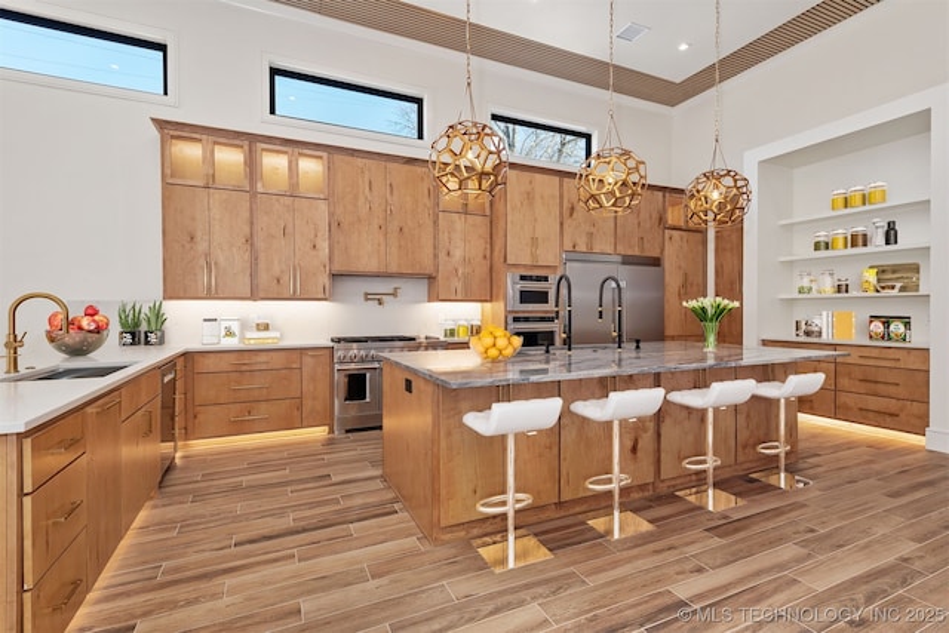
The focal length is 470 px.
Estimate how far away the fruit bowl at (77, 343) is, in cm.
279.7
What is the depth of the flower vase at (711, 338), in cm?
344.1
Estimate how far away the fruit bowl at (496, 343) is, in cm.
271.3
